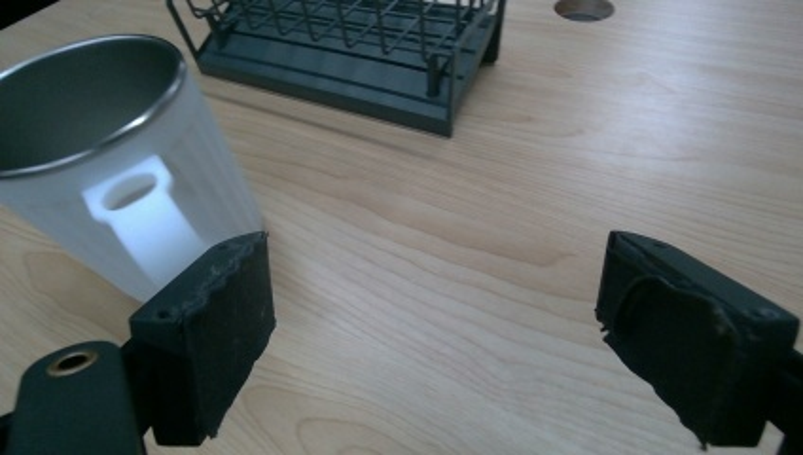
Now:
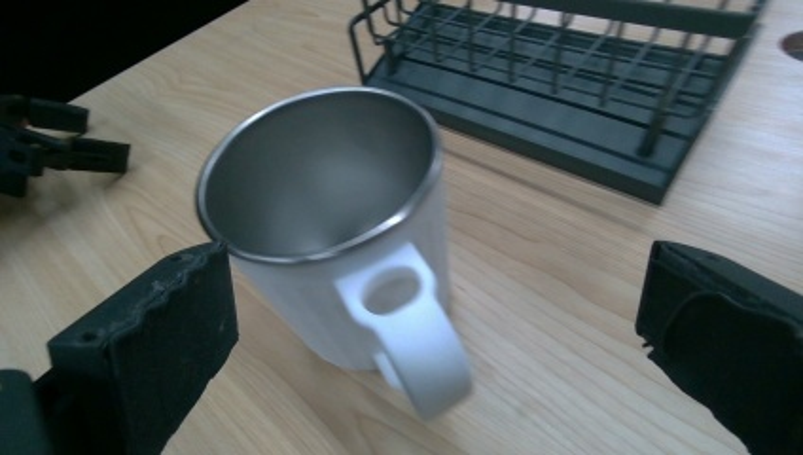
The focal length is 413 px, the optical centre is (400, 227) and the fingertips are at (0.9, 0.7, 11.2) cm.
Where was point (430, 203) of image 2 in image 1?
[173, 118]
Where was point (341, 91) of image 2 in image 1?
[105, 41]
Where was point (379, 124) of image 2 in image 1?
[141, 68]
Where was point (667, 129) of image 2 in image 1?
[444, 71]
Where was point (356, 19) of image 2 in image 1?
out of view
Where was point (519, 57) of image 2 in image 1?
[326, 21]
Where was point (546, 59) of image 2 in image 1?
[352, 22]
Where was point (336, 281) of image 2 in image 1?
[83, 191]
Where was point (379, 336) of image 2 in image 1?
[114, 229]
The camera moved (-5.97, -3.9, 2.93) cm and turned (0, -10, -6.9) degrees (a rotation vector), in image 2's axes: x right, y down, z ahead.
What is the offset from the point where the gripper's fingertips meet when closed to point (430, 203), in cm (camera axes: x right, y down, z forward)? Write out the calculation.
Same point in image 1: (173, 118)
Lens distortion: small
Corrected for the turn = (173, 118) rotated by (0, 10, 6.9) degrees = (273, 105)
Disparity in x = 273 - 430 = -157 px
Pixels from centre = 273 - 400 = -127 px
Depth = (focal length × move right - pixels from centre × move ahead) / disparity = (413 × (-5.97) - (-127) × 2.93) / (-157) = (-2465.61 - (-372.11)) / (-157) = -2093.5 / (-157) = 13.3 cm
Right of the camera = (x - centre x) × depth / focal length = (430 - 400) × 13.3 / 413 = 1.0 cm
Down from the camera = (y - centre y) × depth / focal length = (203 - 227) × 13.3 / 413 = -0.8 cm
From the fingertips = (right, down, depth) - fingertips = (1.0, -0.8, 13.3) - (0.9, 0.7, 11.2) = (0.1, -1.5, 2.1) cm
Between the fingers? no
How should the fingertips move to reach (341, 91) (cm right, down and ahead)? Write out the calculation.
Same point in image 1: (105, 41)
Lens distortion: small
Corrected for the turn = (105, 41) rotated by (0, 10, 6.9) degrees = (224, 32)
Disparity in x = 224 - 341 = -117 px
Pixels from centre = 224 - 400 = -176 px
Depth = (focal length × move right - pixels from centre × move ahead) / disparity = (413 × (-5.97) - (-176) × 2.93) / (-117) = (-2465.61 - (-515.68)) / (-117) = -1949.93 / (-117) = 16.7 cm
Right of the camera = (x - centre x) × depth / focal length = (341 - 400) × 16.7 / 413 = -2.4 cm
Down from the camera = (y - centre y) × depth / focal length = (91 - 227) × 16.7 / 413 = -5.5 cm
From the fingertips = (right, down, depth) - fingertips = (-2.4, -5.5, 16.7) - (0.9, 0.7, 11.2) = (-3.3, -6.2, 5.5) cm
Between the fingers? no
